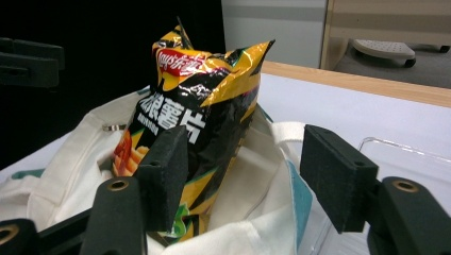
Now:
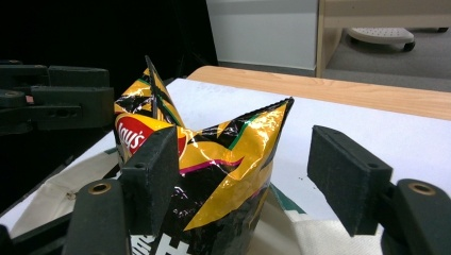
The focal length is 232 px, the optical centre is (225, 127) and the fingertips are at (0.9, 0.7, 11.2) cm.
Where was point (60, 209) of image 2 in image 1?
[96, 137]
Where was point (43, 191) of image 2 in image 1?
[87, 119]
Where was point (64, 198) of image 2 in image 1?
[100, 128]
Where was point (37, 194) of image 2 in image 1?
[83, 121]
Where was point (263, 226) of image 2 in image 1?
[247, 152]
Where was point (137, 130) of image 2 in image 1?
[173, 54]
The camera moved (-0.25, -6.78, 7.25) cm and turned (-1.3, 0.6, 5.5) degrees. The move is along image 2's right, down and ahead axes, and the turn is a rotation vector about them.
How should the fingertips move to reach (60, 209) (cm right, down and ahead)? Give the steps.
In image 1: (96, 137)
Lens distortion: small
Corrected for the turn = (96, 137) rotated by (1.3, -0.6, -5.5) degrees = (94, 144)
Parallax in y = 144 - 209 = -65 px
Pixels from centre = 144 - 127 = 17 px
Depth = (focal length × move down - pixels from centre × move ahead) / parallax = (232 × (-6.78) - 17 × 7.25) / (-65) = (-1572.96 - 123.25) / (-65) = -1696.21 / (-65) = 26.1 cm
Right of the camera ≈ -18.8 cm
Down from the camera ≈ 9.4 cm
From the fingertips = (right, down, depth) - fingertips = (-18.8, 9.4, 26.1) - (0.9, 0.7, 11.2) = (-19.7, 8.7, 14.9) cm
Between the fingers? no
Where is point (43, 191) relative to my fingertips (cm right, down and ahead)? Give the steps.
In image 1: (87, 119)
Lens distortion: small
Corrected for the turn = (87, 119) rotated by (1.3, -0.6, -5.5) degrees = (83, 127)
Parallax in y = 127 - 191 = -64 px
Pixels from centre = 127 - 127 = 0 px
Depth = (focal length × move down - pixels from centre × move ahead) / parallax = (232 × (-6.78) - 0 × 7.25) / (-64) = (-1572.96 - 0) / (-64) = -1572.96 / (-64) = 24.6 cm
Right of the camera ≈ -19.5 cm
Down from the camera ≈ 6.9 cm
From the fingertips = (right, down, depth) - fingertips = (-19.5, 6.9, 24.6) - (0.9, 0.7, 11.2) = (-20.4, 6.2, 13.4) cm
Between the fingers? no
